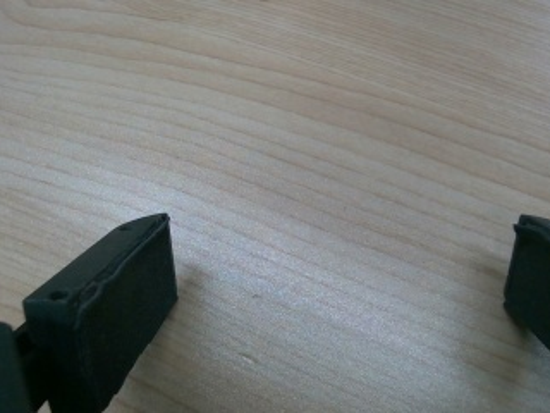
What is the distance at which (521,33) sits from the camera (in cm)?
13.6

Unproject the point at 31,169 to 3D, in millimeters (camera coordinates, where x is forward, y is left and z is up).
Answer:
(125, 77, 12)

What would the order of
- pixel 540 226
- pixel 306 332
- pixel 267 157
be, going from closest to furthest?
pixel 540 226
pixel 306 332
pixel 267 157

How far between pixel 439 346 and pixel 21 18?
194 millimetres

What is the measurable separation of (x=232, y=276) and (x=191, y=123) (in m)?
0.06

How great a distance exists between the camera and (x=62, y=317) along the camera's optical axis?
5.7cm

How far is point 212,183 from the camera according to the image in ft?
0.38

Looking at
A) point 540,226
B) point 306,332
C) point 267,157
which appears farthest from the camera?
point 267,157

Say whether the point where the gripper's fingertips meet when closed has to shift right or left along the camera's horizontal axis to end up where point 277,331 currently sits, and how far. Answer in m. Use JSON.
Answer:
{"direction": "left", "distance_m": 0.018}

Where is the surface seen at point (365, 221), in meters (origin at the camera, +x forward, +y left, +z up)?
(0.107, -0.026, -0.004)

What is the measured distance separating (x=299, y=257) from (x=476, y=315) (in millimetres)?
49

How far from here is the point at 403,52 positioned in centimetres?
13.6

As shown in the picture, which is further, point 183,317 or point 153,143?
point 153,143

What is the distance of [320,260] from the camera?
103 mm

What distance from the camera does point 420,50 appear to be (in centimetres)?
13.6

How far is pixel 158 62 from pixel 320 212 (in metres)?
0.09

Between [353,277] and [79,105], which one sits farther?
[79,105]

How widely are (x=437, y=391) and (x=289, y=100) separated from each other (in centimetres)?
9.8

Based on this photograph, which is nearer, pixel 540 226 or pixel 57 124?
pixel 540 226

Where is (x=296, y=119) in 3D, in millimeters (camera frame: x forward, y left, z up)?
(125, -7, 29)

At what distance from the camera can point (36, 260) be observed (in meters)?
0.11

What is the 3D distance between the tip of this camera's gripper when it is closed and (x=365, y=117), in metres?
0.04

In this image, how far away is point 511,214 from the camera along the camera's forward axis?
0.10m

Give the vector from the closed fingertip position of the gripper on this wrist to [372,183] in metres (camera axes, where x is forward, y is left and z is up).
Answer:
(0.001, -0.011, 0.014)

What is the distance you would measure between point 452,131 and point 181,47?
4.09 inches

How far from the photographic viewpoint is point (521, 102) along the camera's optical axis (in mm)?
121

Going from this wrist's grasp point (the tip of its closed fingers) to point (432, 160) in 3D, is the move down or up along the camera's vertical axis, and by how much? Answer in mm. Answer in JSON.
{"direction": "up", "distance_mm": 21}
